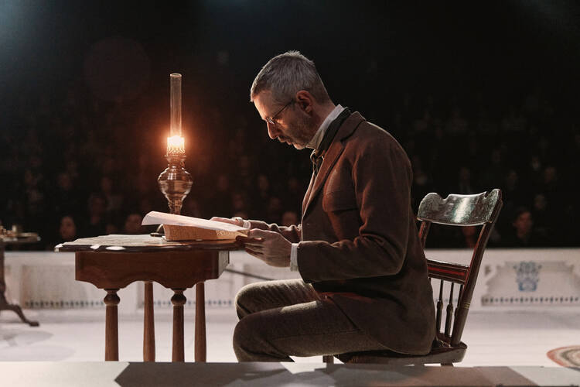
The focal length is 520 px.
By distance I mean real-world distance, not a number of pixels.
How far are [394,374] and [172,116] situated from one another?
3.81 ft

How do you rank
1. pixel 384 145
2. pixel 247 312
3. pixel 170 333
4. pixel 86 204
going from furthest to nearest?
pixel 86 204
pixel 170 333
pixel 247 312
pixel 384 145

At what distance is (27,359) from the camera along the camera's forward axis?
3121 millimetres

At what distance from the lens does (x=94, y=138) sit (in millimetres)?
5348

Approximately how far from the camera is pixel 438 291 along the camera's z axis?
13.5ft

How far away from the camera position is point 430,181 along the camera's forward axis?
5.42 m

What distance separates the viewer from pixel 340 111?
1489mm

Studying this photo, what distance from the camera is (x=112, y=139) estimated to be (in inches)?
211

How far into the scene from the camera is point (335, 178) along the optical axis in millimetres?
1405

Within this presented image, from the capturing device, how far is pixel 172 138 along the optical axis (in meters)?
1.86

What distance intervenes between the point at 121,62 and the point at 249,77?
1.35 meters

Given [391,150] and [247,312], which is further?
[247,312]

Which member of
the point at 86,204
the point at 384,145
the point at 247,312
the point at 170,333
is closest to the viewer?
the point at 384,145

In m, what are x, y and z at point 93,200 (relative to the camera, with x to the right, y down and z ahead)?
(-1.96, 0.07, 5.16)

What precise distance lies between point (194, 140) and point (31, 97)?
1750 mm

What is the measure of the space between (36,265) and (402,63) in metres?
4.06

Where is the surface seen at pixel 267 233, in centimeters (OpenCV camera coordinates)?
(-6, 11, 140)

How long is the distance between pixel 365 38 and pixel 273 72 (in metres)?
4.42

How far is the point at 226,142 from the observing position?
547 cm

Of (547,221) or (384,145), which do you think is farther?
(547,221)

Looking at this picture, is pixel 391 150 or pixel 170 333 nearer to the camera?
pixel 391 150

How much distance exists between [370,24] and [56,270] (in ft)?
12.9

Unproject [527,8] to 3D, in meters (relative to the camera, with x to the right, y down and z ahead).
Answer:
(2.52, -1.97, 5.51)
